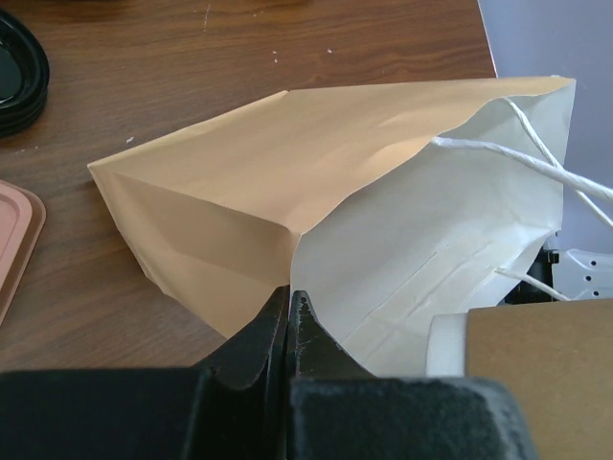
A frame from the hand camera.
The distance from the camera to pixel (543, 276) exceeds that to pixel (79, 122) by 12.6 cm.
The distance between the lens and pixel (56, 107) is 32.2 cm.
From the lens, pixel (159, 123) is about 36.7 cm away.
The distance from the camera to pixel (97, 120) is 33.8 cm.
